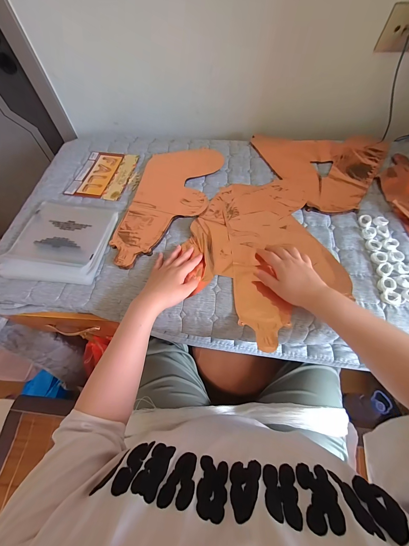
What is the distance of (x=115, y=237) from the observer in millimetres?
548

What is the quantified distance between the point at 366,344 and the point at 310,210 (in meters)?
0.342

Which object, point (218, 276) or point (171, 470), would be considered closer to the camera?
point (171, 470)

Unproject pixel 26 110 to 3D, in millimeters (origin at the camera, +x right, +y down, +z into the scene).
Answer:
(-677, -616, 869)

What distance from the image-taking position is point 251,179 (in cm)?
64.2

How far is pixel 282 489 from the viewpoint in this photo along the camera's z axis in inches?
9.12

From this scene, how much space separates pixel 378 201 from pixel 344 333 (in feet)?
1.296

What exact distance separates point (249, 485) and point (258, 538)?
47 millimetres

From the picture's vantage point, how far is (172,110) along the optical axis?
2.635 ft

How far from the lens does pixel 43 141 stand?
0.980 m

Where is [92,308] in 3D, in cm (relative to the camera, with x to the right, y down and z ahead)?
(-23.2, 7.3, 47.5)

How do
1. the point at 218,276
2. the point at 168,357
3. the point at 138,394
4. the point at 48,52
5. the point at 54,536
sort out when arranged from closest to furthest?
1. the point at 54,536
2. the point at 218,276
3. the point at 138,394
4. the point at 168,357
5. the point at 48,52

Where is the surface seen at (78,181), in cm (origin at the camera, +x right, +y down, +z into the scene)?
(-36.9, -26.8, 67.0)

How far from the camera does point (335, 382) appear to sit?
1.945ft

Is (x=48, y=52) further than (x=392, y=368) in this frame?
Yes

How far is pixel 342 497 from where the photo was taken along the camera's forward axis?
0.700 ft

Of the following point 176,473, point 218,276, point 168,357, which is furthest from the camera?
point 168,357

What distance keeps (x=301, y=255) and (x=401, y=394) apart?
26.8cm

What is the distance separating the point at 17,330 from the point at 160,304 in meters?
0.476

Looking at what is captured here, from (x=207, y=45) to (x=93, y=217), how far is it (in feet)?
2.101

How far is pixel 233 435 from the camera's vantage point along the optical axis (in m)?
0.331

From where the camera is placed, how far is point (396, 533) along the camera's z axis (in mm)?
194

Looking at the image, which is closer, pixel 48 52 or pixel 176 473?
pixel 176 473
